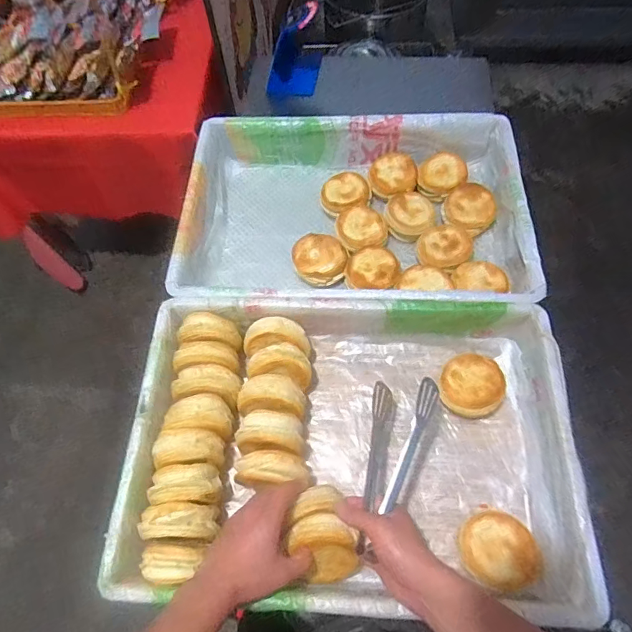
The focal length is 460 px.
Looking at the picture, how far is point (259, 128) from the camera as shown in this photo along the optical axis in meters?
0.920

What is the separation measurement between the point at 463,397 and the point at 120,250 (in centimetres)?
165.0

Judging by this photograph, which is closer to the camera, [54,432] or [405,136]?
[405,136]

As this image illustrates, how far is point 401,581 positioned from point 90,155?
4.443 ft

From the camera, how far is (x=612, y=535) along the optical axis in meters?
1.482

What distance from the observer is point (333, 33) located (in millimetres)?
2154

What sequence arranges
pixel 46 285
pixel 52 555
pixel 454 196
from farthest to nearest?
pixel 46 285, pixel 52 555, pixel 454 196

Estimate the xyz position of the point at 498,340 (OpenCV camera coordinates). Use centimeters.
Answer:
(31.0, 4.2, 77.4)

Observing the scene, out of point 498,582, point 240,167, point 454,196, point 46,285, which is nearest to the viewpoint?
point 498,582

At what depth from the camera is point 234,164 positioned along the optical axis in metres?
1.002

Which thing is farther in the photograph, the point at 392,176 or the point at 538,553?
the point at 392,176

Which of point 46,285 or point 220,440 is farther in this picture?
point 46,285

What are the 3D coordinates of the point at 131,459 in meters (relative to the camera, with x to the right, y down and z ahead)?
(-0.250, 0.194, 0.616)

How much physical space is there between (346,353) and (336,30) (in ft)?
6.421

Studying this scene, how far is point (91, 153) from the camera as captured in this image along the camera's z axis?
1323 millimetres

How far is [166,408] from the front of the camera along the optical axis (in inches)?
27.14

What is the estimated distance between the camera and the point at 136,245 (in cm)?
192.3

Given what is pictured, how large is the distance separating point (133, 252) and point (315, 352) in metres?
1.425

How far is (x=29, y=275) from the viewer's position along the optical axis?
6.067 ft

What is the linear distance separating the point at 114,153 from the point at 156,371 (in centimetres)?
91.5

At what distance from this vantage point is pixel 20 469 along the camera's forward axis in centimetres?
155.5

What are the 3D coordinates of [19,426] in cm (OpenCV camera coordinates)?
(-105.2, 39.0, 161.2)

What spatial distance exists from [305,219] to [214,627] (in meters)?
0.723
